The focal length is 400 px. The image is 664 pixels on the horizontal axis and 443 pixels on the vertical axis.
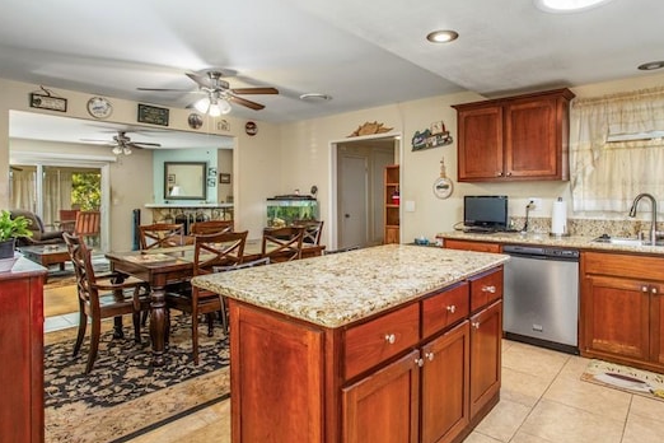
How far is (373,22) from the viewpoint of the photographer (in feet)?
7.15

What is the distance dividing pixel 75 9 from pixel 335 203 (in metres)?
3.60

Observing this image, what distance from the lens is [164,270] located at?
291 cm

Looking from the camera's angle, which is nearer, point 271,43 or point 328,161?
point 271,43

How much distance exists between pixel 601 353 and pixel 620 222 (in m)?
1.11

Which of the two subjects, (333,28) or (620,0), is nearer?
(620,0)

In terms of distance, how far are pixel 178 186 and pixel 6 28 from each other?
6779 millimetres

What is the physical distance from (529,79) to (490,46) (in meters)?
0.91

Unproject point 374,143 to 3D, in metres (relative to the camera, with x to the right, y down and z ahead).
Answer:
(0.78, -1.41, 7.10)

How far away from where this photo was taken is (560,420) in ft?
6.95

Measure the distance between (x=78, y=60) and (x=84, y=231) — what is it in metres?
5.91

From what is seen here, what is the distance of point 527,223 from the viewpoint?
3.67 meters

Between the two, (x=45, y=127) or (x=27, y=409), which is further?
(x=45, y=127)

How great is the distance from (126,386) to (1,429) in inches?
45.9

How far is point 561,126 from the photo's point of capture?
319 centimetres

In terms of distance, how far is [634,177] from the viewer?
121 inches

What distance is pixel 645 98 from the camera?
2989 millimetres

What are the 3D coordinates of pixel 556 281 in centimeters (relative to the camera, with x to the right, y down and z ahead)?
(174, 47, 297)

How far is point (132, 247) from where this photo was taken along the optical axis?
9.33 m

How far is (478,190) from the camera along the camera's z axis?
4.01 metres

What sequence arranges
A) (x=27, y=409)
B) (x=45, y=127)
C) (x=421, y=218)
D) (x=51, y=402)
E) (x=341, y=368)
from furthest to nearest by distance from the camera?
(x=45, y=127) > (x=421, y=218) > (x=51, y=402) > (x=27, y=409) > (x=341, y=368)

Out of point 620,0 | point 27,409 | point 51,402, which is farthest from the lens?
point 51,402

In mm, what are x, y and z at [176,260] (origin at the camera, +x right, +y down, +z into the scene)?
(-1188, 297, 3149)
